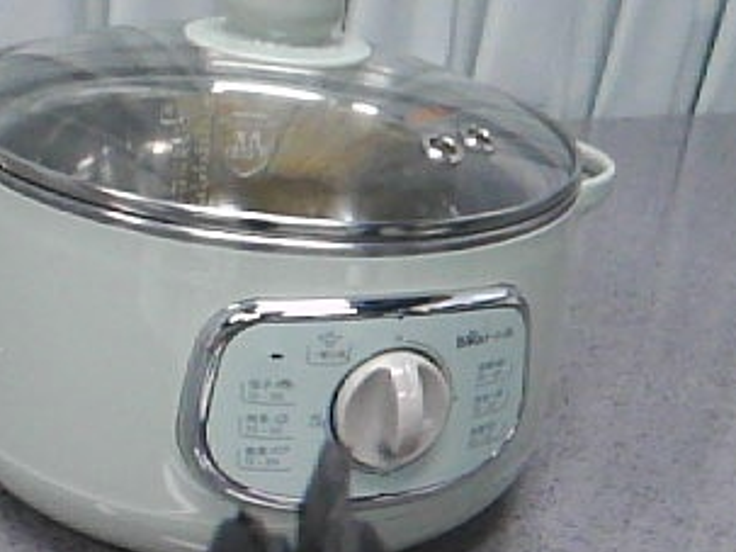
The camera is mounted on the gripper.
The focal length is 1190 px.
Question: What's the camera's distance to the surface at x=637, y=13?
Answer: 1063mm

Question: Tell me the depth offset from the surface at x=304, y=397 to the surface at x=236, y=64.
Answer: 60mm

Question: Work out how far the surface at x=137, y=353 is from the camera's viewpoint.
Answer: 368mm

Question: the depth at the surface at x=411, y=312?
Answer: 369mm

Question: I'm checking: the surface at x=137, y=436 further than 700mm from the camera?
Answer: No

